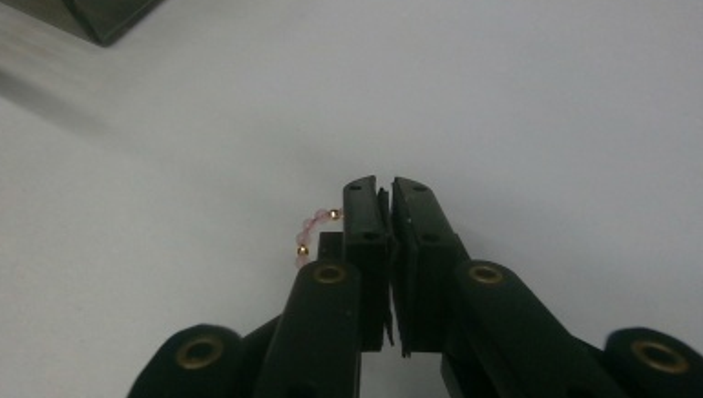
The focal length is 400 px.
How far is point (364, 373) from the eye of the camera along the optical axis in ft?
0.400

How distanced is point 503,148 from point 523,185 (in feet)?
0.057

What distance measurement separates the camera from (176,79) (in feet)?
0.585

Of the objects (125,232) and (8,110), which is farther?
(8,110)

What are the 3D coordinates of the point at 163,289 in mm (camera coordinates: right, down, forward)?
(-64, 31, 134)

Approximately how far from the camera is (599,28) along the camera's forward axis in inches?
7.62

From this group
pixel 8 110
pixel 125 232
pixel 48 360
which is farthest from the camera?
pixel 8 110

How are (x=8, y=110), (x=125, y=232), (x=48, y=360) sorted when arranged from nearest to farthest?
(x=48, y=360) < (x=125, y=232) < (x=8, y=110)

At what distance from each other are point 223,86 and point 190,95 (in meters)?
0.015

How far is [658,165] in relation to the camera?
15.7cm

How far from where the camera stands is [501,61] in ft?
0.602

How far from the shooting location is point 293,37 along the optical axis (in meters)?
0.191

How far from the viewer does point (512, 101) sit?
0.172m

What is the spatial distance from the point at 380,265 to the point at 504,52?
155 millimetres

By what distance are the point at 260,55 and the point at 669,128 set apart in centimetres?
18.0

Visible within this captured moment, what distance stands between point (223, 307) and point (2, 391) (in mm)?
68

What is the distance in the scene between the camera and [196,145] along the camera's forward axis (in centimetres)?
16.2

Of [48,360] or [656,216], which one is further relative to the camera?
[656,216]

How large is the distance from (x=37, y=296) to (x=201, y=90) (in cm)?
10.0

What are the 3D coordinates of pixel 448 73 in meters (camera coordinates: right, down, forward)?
(0.044, -0.057, 0.180)

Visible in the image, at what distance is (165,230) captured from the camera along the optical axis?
0.472ft

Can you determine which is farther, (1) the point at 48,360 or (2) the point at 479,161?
(2) the point at 479,161

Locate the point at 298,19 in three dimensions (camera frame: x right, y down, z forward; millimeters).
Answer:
(-27, -91, 197)
